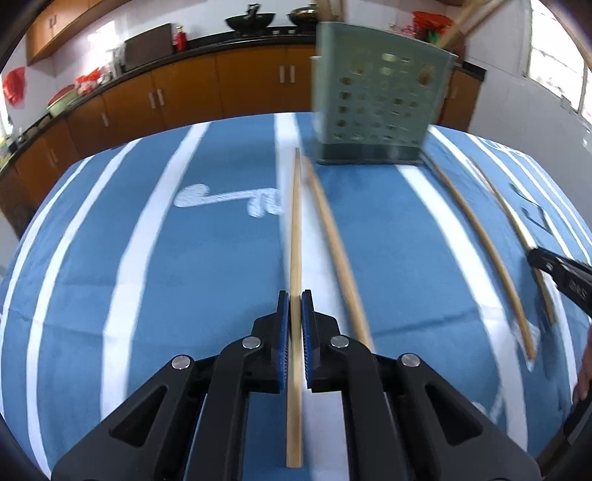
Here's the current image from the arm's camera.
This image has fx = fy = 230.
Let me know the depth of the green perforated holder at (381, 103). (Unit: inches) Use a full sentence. Measured from the camera, the green perforated holder at (381, 103) is 6.9 in away.
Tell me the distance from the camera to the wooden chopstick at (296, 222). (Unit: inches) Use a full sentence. The camera sees the wooden chopstick at (296, 222) at a depth of 6.6 in.
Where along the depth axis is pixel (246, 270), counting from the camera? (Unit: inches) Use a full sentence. Looking through the camera, pixel (246, 270) is about 5.8 in away.
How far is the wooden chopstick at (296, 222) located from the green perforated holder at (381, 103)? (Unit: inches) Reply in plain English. Straight-line distance, the wooden chopstick at (296, 222) to the green perforated holder at (381, 103): 5.5 in.
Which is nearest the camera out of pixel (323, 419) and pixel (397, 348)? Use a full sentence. For pixel (323, 419) versus pixel (397, 348), closer to the camera is pixel (323, 419).
